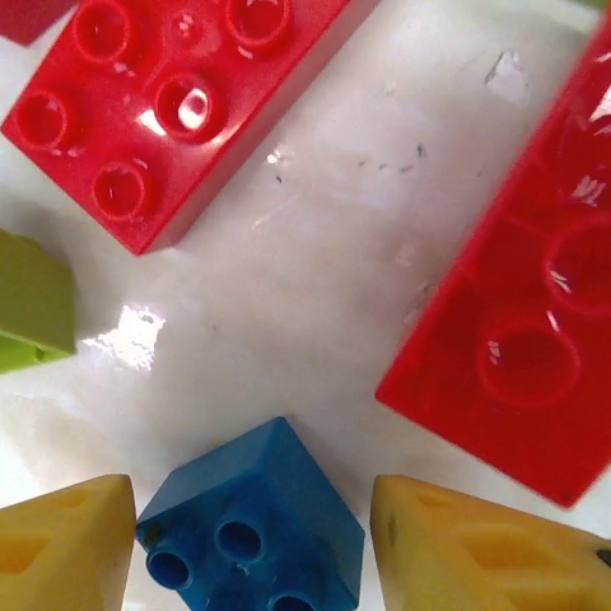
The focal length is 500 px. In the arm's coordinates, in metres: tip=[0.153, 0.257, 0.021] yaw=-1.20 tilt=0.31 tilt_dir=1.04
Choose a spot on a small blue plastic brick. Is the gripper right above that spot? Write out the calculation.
Small blue plastic brick: at (257, 498)
Where the gripper would land: (254, 500)
Error right in the image ≈ 0.002 m
Error up in the image ≈ 0.005 m
Image right, in the arm's axes = (cos(yaw), sin(yaw)) = (cos(-1.20), sin(-1.20)) = (0.362, -0.932)
Image up, in the arm's axes = (-sin(yaw), cos(yaw)) = (0.932, 0.362)
Move = error right * image right + error up * image up = 0.002 * (0.362, -0.932) + 0.005 * (0.932, 0.362) = (0.005, 0.000) m
New position = tip + move = (0.153, 0.257) + (0.005, 0.000) = (0.158, 0.257) m
Length of the move = sqrt(0.005^2 + 0.000^2) = 0.005 m
Lined up (within 0.02 m)? 0.005 < 0.02, so yes
